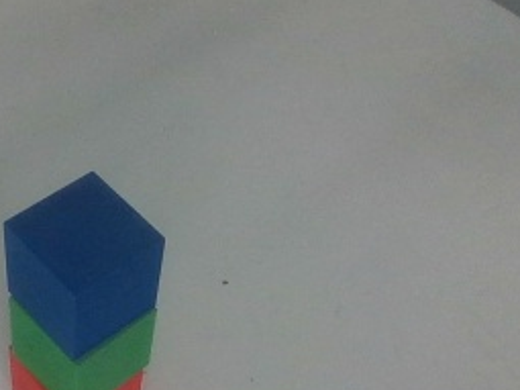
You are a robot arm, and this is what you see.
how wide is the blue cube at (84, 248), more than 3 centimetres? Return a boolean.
True

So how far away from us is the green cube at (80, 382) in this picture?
42.8 centimetres.

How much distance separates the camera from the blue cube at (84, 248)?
38.8 centimetres.

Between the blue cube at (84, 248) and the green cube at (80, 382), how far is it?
7.4 centimetres.

